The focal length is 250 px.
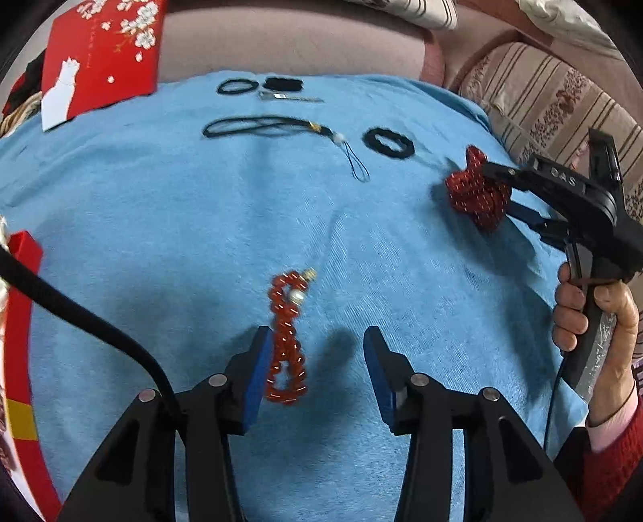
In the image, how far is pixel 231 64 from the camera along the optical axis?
1.019ft

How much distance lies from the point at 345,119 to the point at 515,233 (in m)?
0.247

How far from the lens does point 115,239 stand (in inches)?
4.87

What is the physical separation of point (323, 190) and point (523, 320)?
216 mm

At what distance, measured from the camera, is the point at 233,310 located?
0.126 meters

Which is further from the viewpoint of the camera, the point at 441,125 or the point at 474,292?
the point at 441,125

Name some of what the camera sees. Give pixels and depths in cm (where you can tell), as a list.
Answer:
- blue towel (160, 224): 13.7 cm
- black scrunchie (388, 143): 24.3 cm
- hair clip (289, 96): 25.9 cm
- red bead bracelet (287, 341)
- black cable (80, 313)

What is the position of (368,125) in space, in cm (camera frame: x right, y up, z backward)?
(5.8, 17.1, -25.6)

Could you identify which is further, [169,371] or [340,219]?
[340,219]

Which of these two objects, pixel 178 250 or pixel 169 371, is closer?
pixel 169 371

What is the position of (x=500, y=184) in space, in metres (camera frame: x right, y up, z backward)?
(0.180, 0.083, -0.188)

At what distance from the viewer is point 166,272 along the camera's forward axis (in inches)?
4.91

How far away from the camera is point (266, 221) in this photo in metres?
0.158

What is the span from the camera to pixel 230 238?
0.477 feet

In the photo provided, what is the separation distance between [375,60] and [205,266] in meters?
0.521

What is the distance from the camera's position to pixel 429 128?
0.299 metres

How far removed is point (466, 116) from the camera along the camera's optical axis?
0.406m

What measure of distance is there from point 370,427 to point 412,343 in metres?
0.057
